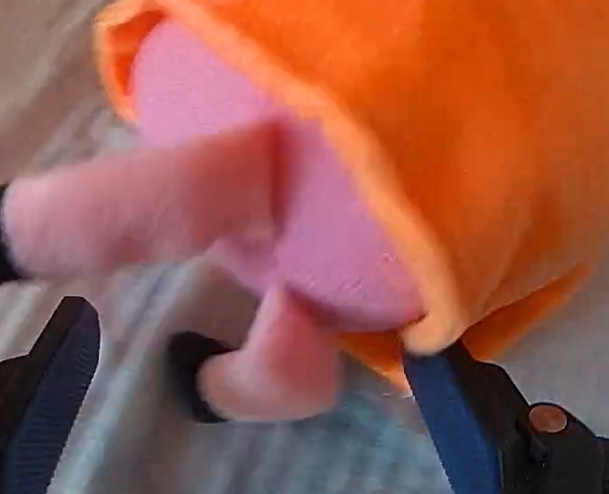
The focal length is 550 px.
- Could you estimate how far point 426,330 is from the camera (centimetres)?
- 9.5 centimetres
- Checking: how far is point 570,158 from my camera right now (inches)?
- 3.6 inches
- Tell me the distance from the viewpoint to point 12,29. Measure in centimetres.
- 16.0 centimetres
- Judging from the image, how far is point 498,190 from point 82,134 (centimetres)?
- 11.7 centimetres
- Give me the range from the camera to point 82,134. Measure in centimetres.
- 14.8 centimetres
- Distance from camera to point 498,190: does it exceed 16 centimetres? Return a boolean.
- false
